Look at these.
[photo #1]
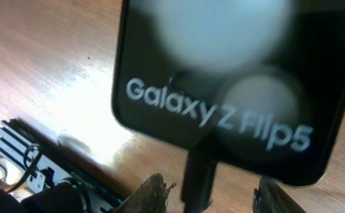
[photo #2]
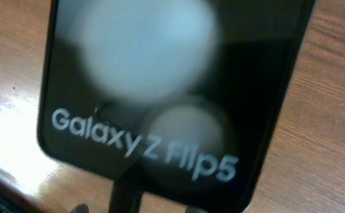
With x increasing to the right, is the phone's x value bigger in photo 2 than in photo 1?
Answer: no
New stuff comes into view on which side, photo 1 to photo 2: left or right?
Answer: right
